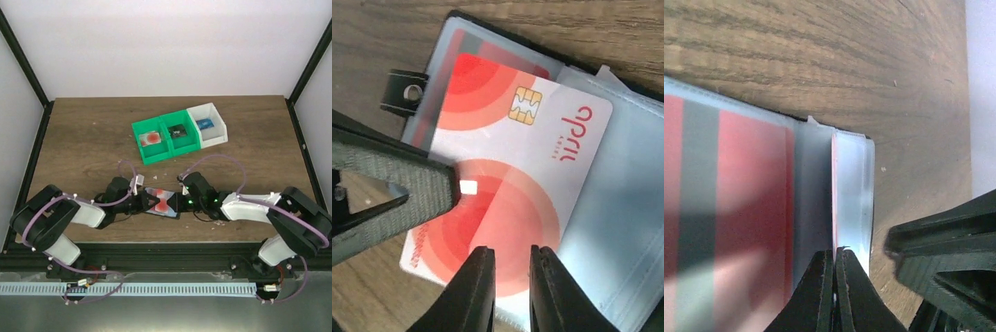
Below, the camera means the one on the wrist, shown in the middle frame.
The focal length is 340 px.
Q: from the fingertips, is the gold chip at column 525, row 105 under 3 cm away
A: no
